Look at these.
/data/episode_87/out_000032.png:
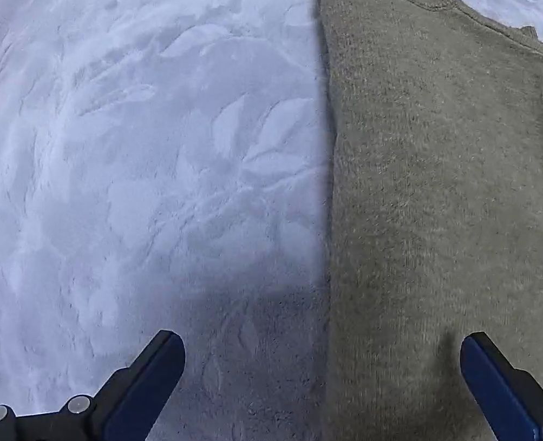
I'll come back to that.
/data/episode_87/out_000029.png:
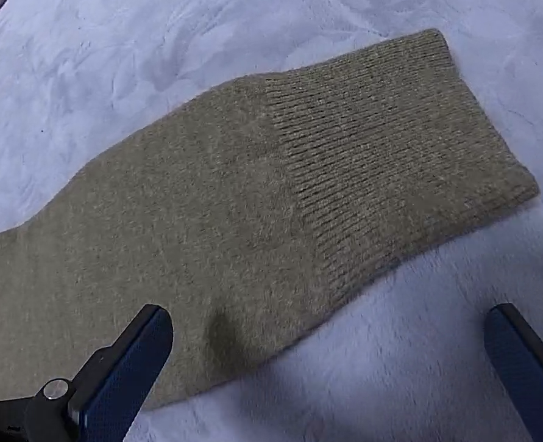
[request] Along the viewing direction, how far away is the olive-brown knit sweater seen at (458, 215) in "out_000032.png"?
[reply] 13.4 cm
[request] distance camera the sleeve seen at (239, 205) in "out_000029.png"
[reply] 12.6 cm
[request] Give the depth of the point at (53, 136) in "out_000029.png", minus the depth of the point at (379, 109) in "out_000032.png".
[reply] 5.3 cm
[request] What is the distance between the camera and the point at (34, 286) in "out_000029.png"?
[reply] 18.0 cm
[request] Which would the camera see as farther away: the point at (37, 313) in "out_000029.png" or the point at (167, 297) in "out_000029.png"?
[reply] The point at (37, 313) in "out_000029.png"
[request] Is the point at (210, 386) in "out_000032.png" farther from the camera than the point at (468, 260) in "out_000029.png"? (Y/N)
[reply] Y
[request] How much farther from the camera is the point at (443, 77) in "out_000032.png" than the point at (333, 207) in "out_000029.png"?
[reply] 3.9 cm
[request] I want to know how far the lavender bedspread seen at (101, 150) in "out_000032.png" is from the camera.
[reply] 18.7 cm
